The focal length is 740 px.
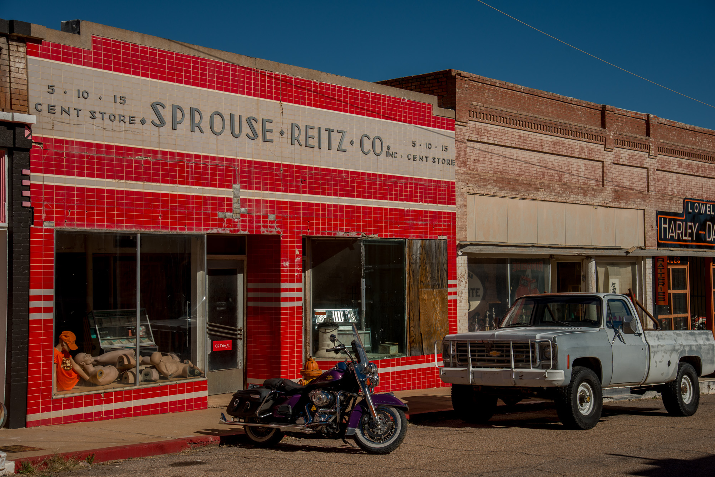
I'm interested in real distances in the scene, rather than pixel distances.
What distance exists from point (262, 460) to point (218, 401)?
4.33 metres

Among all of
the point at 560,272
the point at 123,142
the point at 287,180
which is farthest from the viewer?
the point at 560,272

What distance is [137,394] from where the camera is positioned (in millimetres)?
11031

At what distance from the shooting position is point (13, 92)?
9930 mm

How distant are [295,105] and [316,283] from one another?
3356mm

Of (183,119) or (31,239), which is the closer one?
(31,239)

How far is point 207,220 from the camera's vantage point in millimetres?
12016

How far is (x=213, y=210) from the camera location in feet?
39.7

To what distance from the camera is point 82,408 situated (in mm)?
10359

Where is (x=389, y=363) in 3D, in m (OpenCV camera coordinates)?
(0.63, 2.45, 14.46)

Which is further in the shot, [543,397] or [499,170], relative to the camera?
[499,170]

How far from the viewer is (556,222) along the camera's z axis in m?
18.7

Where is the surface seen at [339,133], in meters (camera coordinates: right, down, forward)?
(-0.34, -1.99, 14.03)

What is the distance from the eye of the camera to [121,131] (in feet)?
36.4

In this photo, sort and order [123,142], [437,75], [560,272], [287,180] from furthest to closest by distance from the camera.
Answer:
[560,272]
[437,75]
[287,180]
[123,142]

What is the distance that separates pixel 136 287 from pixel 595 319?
23.1 ft

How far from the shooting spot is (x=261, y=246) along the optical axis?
13164 millimetres

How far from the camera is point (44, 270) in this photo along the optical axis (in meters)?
10.1

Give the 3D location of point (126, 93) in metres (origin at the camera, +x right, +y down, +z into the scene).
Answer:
(-3.50, -2.20, 11.16)

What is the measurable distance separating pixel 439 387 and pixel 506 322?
13.2 feet

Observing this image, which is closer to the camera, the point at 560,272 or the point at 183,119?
the point at 183,119

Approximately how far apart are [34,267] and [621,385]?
28.5 feet

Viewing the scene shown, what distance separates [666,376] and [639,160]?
436 inches
